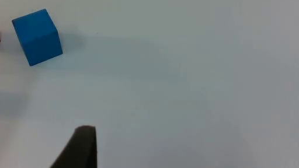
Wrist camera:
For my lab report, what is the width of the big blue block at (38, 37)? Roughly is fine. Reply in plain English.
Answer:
The real-world width of the big blue block at (38, 37) is close to 0.05 meters.
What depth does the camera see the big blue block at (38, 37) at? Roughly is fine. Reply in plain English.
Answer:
Along the camera's viewing axis, the big blue block at (38, 37) is 0.46 meters out.
